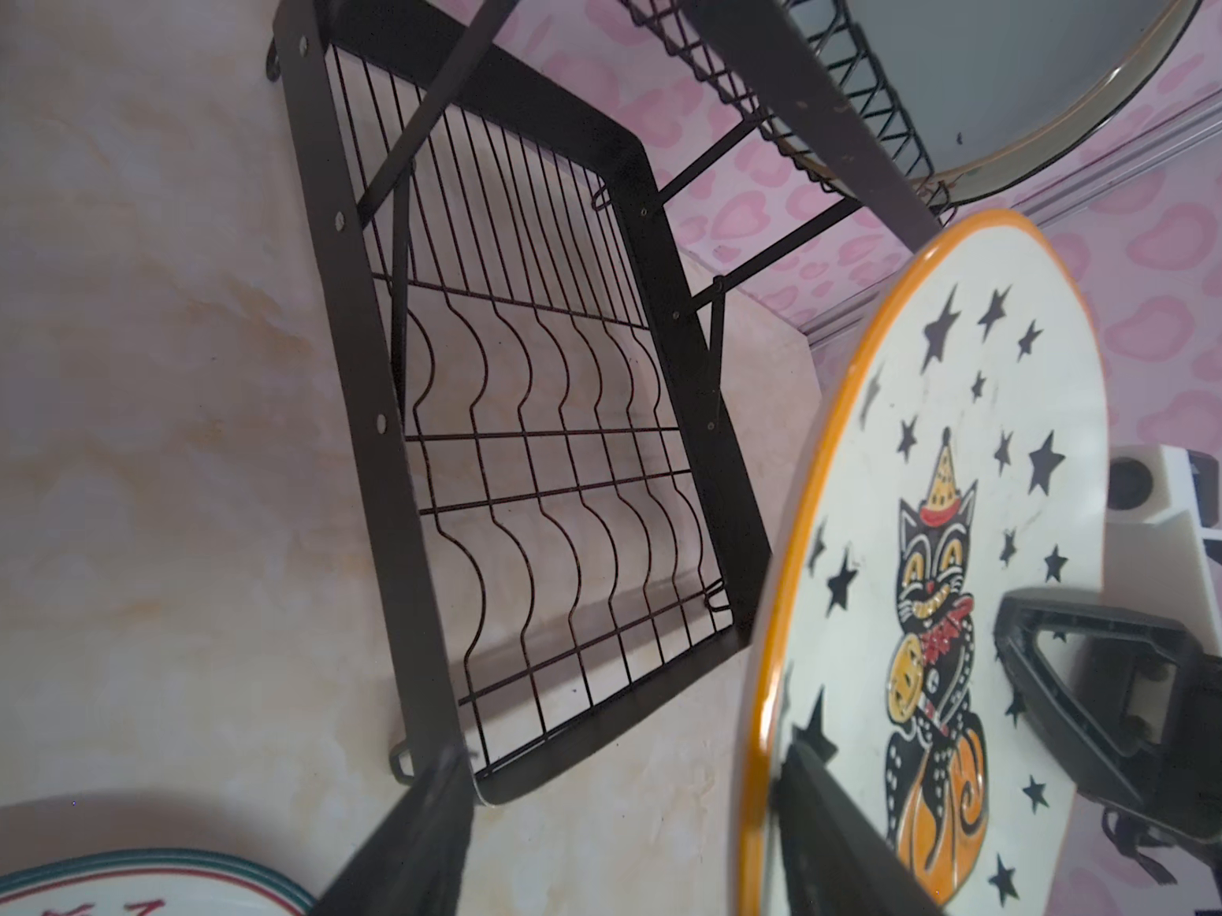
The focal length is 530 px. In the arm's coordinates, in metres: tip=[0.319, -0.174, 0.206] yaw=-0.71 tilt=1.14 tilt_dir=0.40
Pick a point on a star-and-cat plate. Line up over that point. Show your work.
Star-and-cat plate: at (952, 474)
Spot straight below the gripper: (279, 777)
Error right in the image: about 0.080 m
Error up in the image: about 0.067 m
Image right, in the arm's axes = (cos(yaw), sin(yaw)) = (cos(-0.71), sin(-0.71)) = (0.758, -0.652)
Image up, in the arm's axes = (-sin(yaw), cos(yaw)) = (0.652, 0.758)
Move = error right * image right + error up * image up = 0.080 * (0.758, -0.652) + 0.067 * (0.652, 0.758) = (0.104, -0.001) m
Goal = tip + move = (0.319, -0.174) + (0.104, -0.001) = (0.423, -0.175) m
Length of the move = sqrt(0.104^2 + (-0.001)^2) = 0.104 m
Lined up before the move (within 0.02 m)? 0.104 >= 0.02, so no
